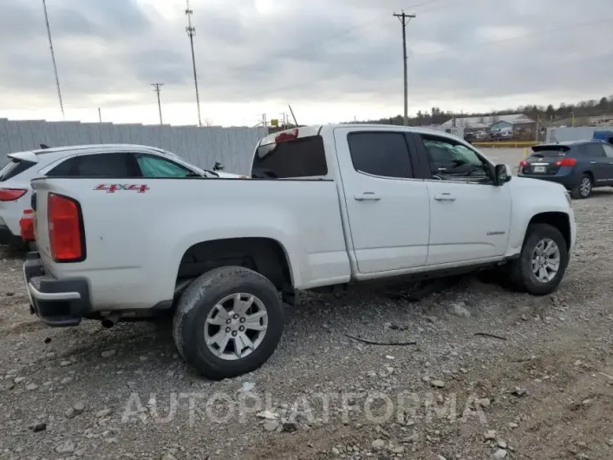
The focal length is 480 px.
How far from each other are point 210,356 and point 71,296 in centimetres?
98

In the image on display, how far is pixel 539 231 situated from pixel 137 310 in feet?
13.8

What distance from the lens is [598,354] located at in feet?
12.7

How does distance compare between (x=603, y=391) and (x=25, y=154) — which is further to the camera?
(x=25, y=154)

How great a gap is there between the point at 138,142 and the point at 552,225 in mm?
12753

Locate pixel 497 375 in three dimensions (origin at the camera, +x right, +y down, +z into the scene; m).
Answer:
(1.41, 1.07, 3.57)

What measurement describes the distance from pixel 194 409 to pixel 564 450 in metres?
2.22

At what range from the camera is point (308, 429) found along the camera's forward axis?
2.94m

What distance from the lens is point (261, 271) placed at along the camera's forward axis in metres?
3.89

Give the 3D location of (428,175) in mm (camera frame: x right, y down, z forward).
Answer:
(1140, -506, 4513)

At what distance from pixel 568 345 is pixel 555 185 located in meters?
2.18

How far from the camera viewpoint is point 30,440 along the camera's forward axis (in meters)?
2.85

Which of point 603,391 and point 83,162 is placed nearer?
point 603,391

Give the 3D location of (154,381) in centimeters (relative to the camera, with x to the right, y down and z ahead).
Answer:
(-110, 110, 351)

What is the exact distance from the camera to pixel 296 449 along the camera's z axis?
9.06ft

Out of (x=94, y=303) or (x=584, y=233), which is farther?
(x=584, y=233)

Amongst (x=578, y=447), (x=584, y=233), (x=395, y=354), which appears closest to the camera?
(x=578, y=447)

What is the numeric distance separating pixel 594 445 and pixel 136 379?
2985 millimetres

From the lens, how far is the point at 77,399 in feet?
10.8

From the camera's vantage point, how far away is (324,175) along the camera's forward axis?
4.09 m

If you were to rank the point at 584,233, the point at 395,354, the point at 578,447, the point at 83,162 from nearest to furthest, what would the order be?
the point at 578,447 → the point at 395,354 → the point at 83,162 → the point at 584,233

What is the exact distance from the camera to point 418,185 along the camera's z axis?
171 inches

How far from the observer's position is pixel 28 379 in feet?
11.7
